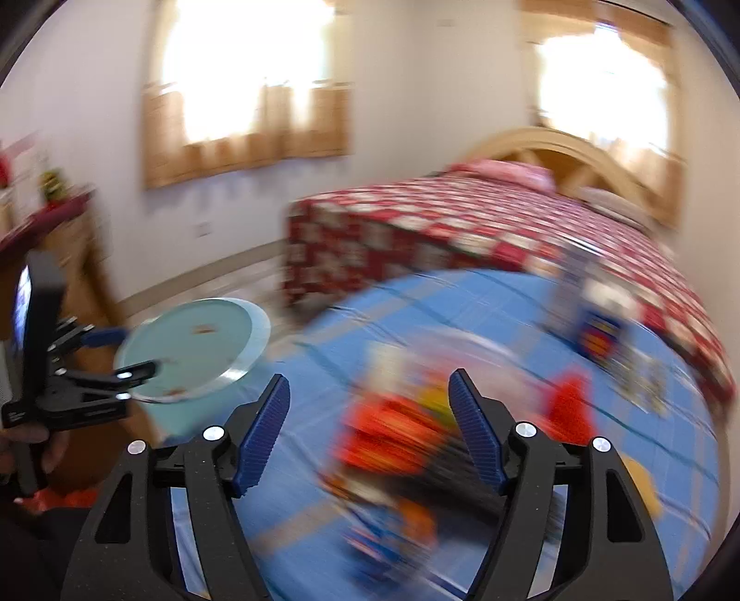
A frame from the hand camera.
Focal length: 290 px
Query: Need depth of pixel (467, 82) from the camera. I need it in centimetres. Round it. Say it as you would aloud.
Result: one hundred ninety-nine centimetres
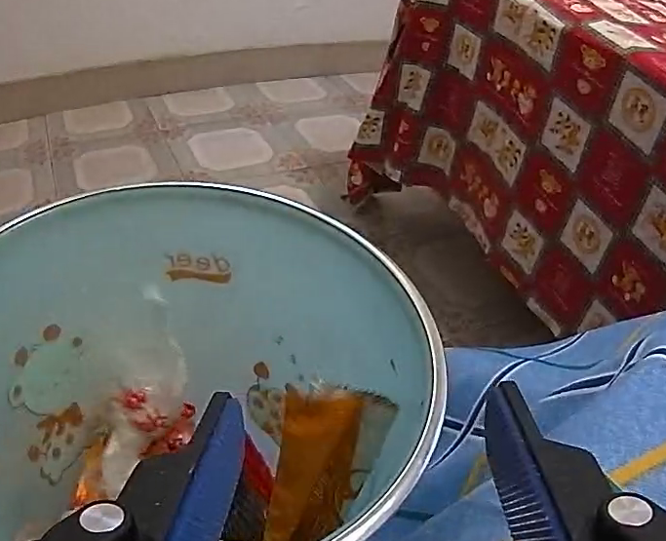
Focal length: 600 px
Query: Need depth of pixel (606, 199) from the camera. I need it in centimetres. Round it. Say it as you would aloud.
Result: seventy-three centimetres
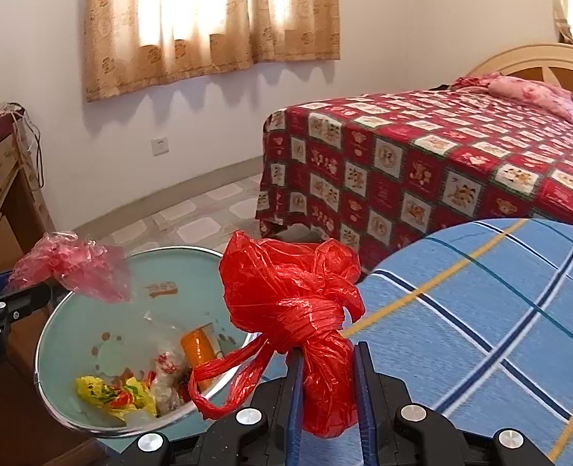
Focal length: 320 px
Query: Need depth of pixel (558, 371) from the camera. I need it in centimetres. Round it. Say it as you would aloud.
Result: sixteen centimetres
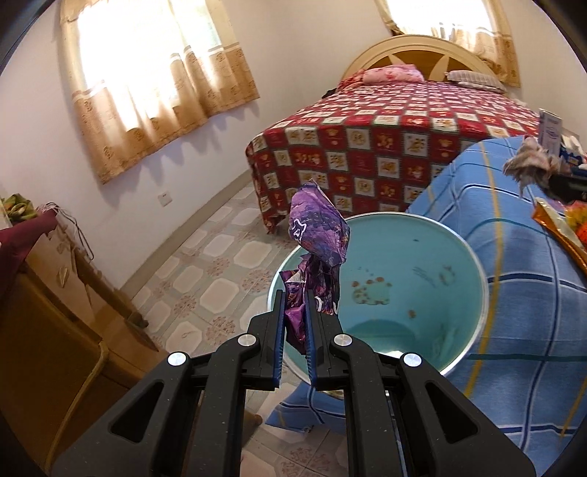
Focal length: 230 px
Query: Need depth of pixel (371, 120) from the camera. I need it in centimetres. Round it. Say it as you would aloud.
Result: sixty-four centimetres
